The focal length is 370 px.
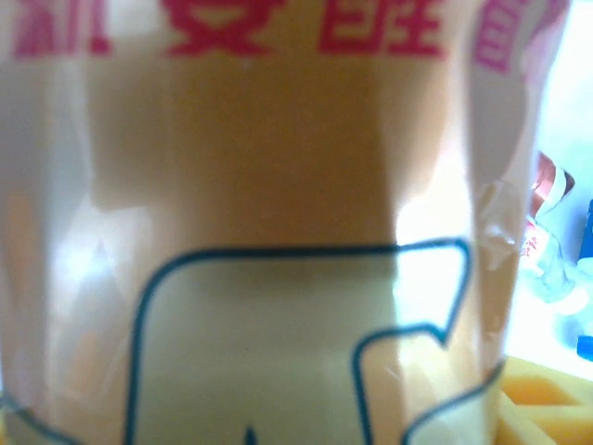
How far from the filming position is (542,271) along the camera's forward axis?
0.328 m

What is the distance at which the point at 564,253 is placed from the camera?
15.76 inches

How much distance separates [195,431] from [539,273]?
0.361m

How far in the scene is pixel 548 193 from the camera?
13.79 inches

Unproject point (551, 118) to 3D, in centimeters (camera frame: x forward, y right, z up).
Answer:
(45.4, 32.1, 13.1)

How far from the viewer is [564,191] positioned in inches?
13.77

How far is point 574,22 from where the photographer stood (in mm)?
506

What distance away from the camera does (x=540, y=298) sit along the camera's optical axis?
38.2 cm

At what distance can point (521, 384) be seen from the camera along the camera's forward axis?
6.8cm

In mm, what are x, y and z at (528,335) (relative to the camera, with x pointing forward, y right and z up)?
(368, 236, -115)

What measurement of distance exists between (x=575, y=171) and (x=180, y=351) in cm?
53.0

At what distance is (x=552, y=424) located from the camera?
5.7 cm

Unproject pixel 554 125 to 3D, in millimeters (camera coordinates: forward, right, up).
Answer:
(451, 322, 121)

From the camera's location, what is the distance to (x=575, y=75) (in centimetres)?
48.1
